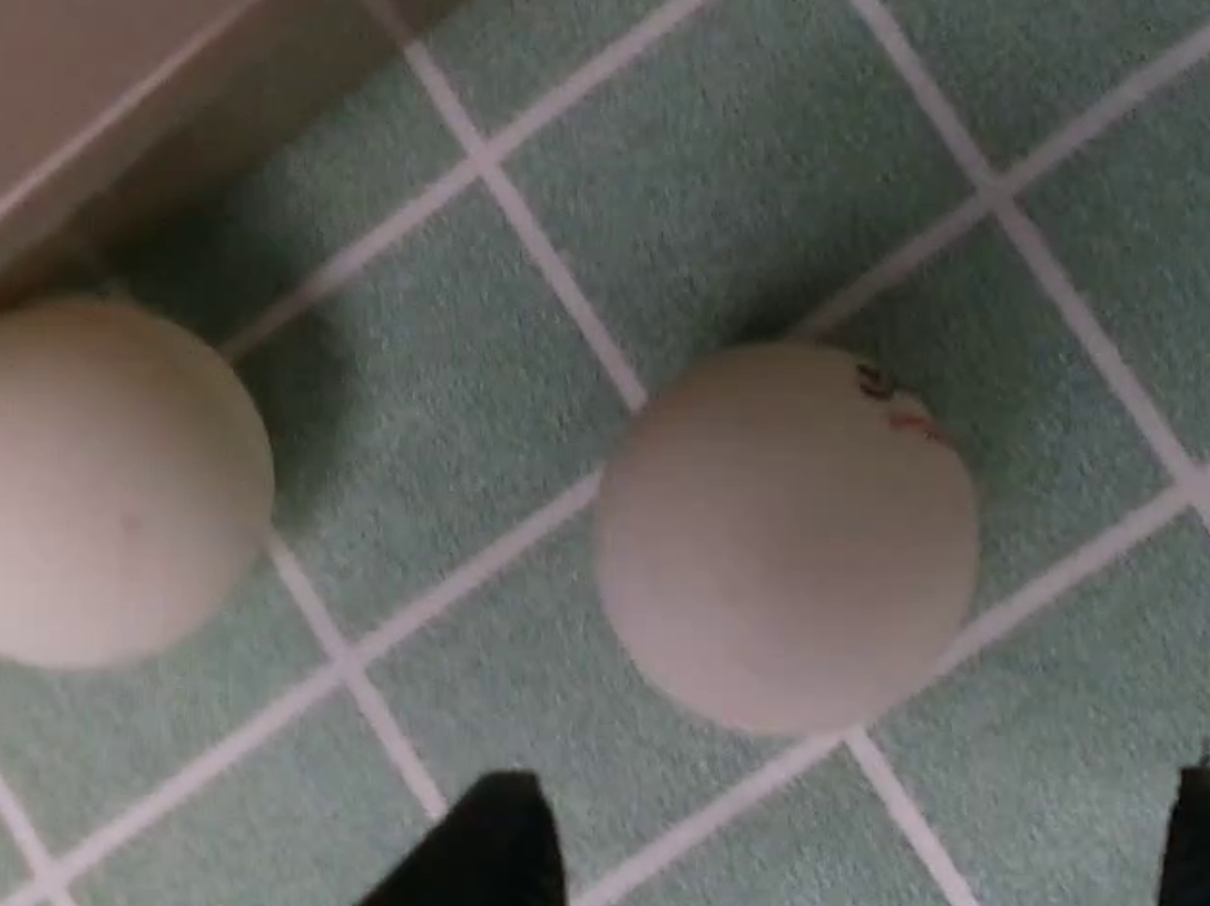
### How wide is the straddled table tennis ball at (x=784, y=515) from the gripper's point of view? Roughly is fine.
~0.04m

